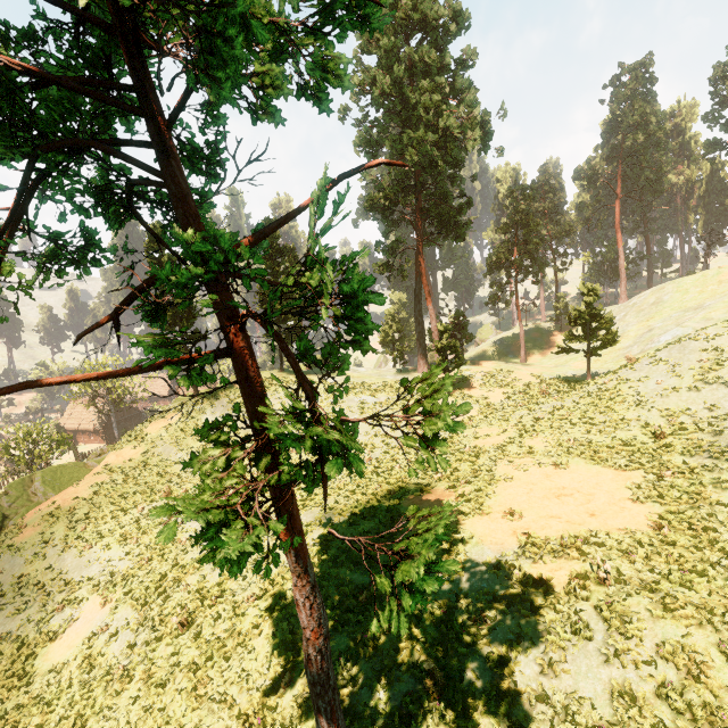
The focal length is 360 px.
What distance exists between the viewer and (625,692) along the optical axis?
767 centimetres

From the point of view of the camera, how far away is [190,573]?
53.8ft

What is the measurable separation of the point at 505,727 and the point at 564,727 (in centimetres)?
127

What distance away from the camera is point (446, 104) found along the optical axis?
34750 mm

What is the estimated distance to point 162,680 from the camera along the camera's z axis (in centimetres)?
1220

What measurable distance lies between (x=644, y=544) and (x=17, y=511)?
34.1m

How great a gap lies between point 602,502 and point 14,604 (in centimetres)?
2732

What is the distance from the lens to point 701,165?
6944cm

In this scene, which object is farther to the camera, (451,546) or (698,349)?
(698,349)

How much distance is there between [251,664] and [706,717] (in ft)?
37.8

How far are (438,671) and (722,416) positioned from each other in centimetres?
1633

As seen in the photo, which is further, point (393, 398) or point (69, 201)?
point (393, 398)

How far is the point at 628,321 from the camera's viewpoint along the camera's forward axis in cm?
4938

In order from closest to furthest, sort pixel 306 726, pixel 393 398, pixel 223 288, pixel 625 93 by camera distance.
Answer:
pixel 223 288
pixel 306 726
pixel 393 398
pixel 625 93

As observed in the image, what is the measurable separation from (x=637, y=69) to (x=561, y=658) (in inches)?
3039

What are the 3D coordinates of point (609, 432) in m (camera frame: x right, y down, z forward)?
(12.17, 3.42, 18.08)

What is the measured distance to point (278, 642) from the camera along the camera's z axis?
12078 mm

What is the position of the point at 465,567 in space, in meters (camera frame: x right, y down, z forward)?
(3.50, 6.98, 12.51)

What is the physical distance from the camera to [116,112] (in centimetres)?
675

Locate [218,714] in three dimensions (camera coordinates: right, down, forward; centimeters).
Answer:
(-422, 1022, 1060)

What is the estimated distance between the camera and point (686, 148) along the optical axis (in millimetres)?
69750

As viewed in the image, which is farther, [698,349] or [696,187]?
[696,187]

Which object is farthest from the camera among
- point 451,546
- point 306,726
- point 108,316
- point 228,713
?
point 451,546
